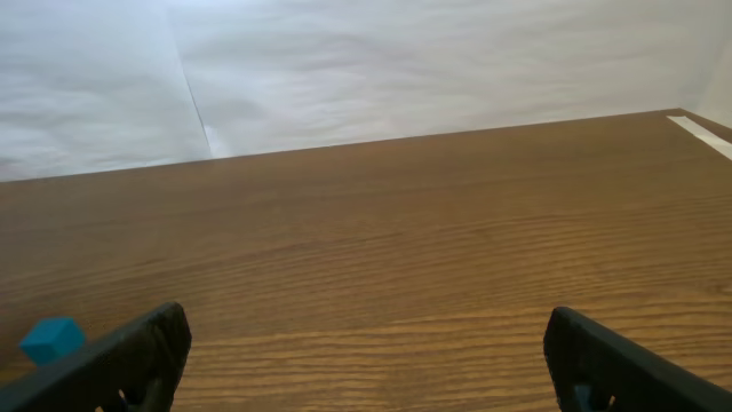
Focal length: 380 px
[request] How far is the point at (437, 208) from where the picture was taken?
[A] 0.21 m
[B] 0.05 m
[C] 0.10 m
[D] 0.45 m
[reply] D
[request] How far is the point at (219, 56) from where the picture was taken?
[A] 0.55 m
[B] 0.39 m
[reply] A
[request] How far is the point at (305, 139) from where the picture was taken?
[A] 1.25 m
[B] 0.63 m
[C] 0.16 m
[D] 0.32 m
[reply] B
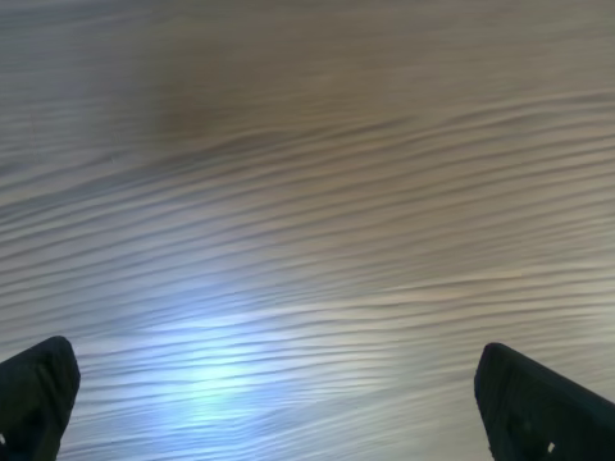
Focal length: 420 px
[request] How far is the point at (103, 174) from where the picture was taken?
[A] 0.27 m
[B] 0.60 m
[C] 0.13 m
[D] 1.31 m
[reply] A
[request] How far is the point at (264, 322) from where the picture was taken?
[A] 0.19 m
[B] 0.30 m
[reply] B
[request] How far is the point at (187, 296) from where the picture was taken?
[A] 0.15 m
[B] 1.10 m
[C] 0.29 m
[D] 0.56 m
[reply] C
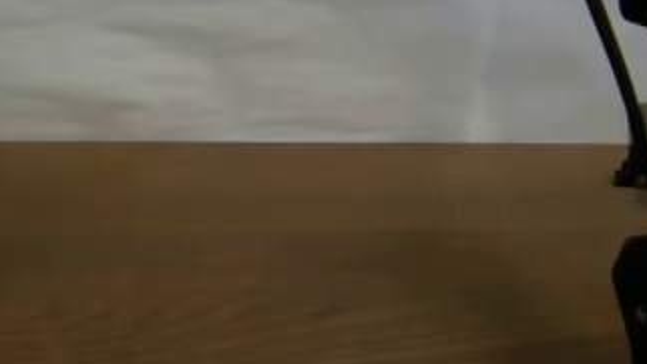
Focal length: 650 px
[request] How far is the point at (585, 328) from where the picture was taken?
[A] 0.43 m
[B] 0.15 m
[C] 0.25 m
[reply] A
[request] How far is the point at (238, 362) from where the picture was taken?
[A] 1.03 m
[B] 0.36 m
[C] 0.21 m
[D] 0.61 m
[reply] B
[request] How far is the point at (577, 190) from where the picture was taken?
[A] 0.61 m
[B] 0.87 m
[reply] A
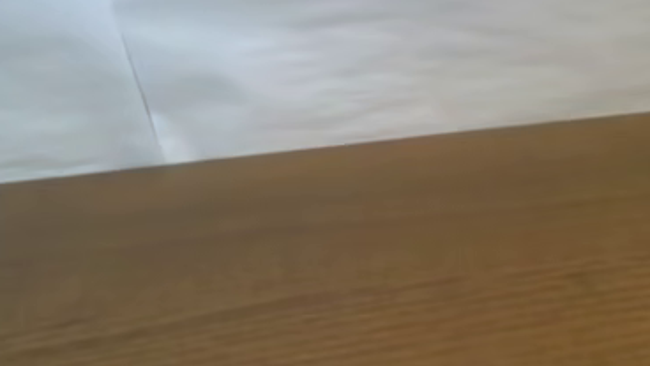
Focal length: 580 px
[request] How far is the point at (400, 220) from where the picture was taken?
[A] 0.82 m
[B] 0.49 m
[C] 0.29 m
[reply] B
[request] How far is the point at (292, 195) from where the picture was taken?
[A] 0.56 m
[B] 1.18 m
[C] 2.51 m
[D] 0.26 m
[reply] A
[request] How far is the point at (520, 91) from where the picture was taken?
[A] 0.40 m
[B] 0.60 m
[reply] B
